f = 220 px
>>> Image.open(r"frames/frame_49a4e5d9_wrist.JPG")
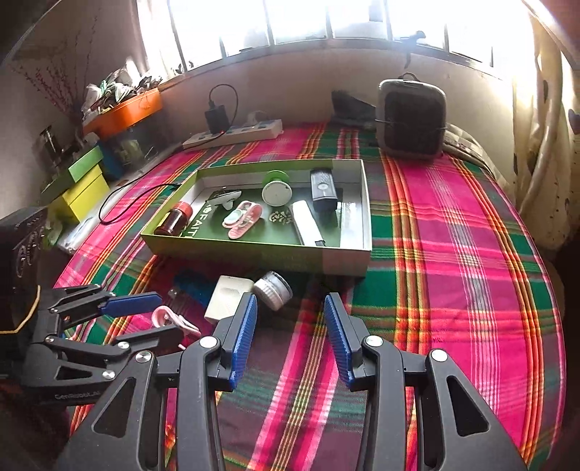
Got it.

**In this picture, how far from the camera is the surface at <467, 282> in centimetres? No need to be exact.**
15 cm

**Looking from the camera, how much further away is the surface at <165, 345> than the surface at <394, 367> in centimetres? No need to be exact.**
7 cm

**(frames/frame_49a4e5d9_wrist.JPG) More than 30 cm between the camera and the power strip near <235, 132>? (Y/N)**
Y

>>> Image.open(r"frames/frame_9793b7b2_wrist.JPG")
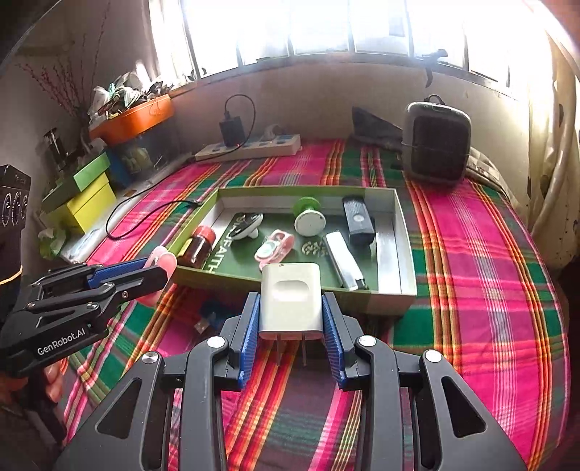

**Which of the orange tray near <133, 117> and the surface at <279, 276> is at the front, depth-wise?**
the surface at <279, 276>

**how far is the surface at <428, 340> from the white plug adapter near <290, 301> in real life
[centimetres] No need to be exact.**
13 cm

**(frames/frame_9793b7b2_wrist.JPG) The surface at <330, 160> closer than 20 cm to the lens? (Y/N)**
N

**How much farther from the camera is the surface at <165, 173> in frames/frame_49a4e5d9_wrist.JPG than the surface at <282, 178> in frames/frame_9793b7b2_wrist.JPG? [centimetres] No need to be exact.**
7 cm

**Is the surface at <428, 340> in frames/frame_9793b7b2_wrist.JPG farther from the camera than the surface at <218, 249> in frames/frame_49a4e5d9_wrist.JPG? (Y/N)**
N

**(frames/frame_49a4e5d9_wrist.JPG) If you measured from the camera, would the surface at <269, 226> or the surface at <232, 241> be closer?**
the surface at <232, 241>

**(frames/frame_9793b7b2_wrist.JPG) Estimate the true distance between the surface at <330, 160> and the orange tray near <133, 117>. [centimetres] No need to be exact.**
50 cm

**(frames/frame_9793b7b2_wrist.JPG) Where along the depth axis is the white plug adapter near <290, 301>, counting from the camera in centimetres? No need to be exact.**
11 cm

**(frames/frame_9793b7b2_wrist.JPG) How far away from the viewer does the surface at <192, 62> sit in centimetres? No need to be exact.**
44 cm

